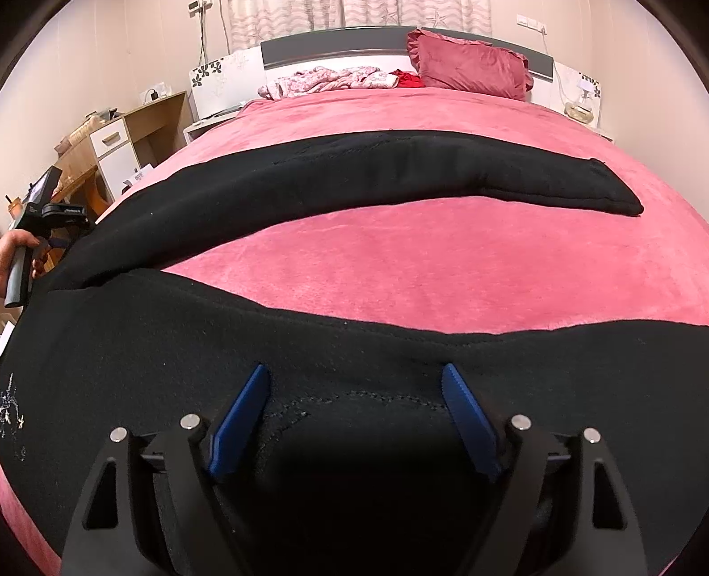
Input: If you measured from the camera, how much farther would the spot at column 220, row 140 be than the spot at column 426, row 489?
A: 19 cm
B: 29 cm
C: 44 cm
D: 69 cm
Output: C: 44 cm
Input: The spot at column 265, row 376 is how far from the camera?
A: 6 cm
B: 10 cm
Output: B: 10 cm
Input: Depth of the spot at column 409, row 114 from the viewer?
A: 158 cm
B: 29 cm
C: 90 cm
D: 51 cm
Output: D: 51 cm
Input: What distance separates the spot at column 299, row 361 from the camera?
A: 11 cm
B: 23 cm
Output: A: 11 cm
Input: How much is the distance from the spot at column 196, row 128 to the spot at column 299, row 361?
A: 371 cm
B: 178 cm
C: 775 cm
D: 85 cm
Output: B: 178 cm
Input: What is the true 3D distance from the spot at column 426, row 489 to the spot at column 288, row 393?
A: 6 cm
B: 19 cm
C: 11 cm
D: 4 cm
Output: A: 6 cm
